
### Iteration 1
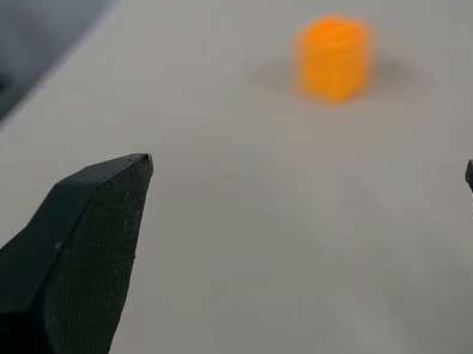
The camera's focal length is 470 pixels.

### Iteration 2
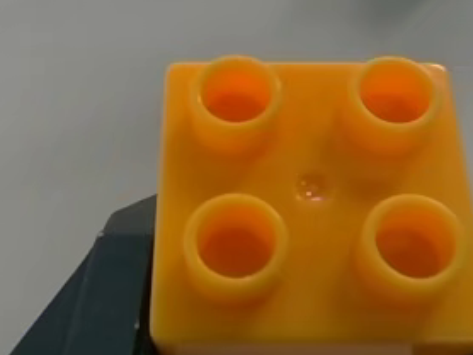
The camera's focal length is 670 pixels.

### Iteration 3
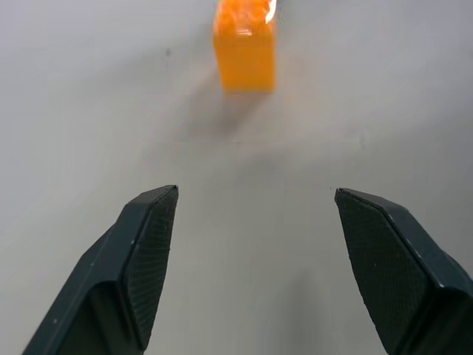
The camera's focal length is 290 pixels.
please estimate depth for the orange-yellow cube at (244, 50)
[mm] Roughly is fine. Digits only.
164

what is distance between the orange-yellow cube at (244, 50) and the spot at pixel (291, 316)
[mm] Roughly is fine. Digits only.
137

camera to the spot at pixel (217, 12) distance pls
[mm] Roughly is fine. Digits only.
160

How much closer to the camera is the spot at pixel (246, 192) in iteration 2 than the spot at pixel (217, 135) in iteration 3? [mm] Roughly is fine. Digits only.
102

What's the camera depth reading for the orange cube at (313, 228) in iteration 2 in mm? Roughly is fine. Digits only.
71

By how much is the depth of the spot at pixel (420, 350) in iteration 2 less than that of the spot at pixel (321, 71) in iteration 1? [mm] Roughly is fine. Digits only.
210

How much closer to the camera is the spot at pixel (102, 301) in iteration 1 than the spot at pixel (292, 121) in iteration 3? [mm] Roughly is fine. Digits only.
92

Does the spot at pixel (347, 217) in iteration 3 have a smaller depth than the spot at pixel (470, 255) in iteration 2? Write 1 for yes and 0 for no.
0

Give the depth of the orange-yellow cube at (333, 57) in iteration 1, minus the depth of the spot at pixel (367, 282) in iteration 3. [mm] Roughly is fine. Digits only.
191

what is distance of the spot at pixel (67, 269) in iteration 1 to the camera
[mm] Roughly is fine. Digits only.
67

